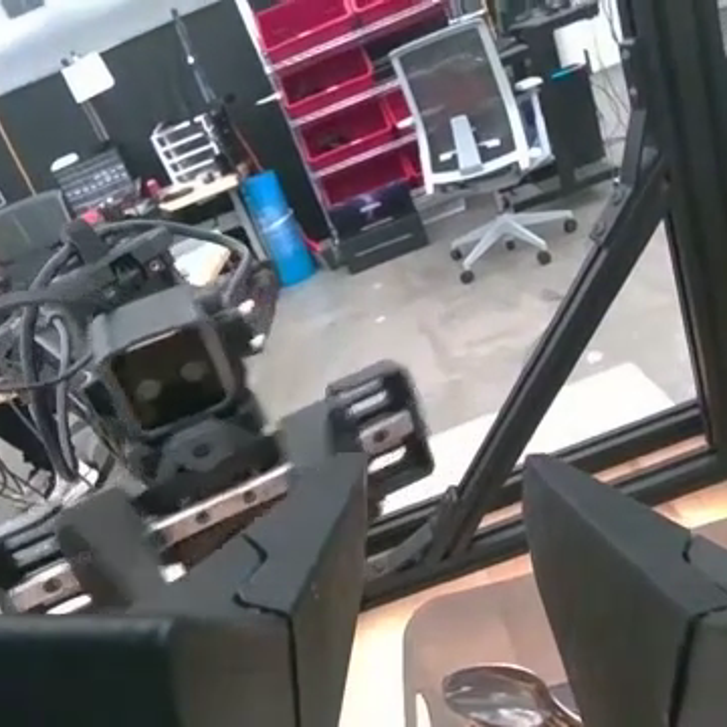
Input: For pointing straight at the spoon, is the needed shift up or down in the camera frame?
Output: down
Input: Quick one: lateral offset from the jaws to the spoon, in cm?
Output: right 4.1
Input: Given the gripper's current pointing direction, how far ahead of the fingertips is the spoon, in cm? Number only.
Output: 14.2
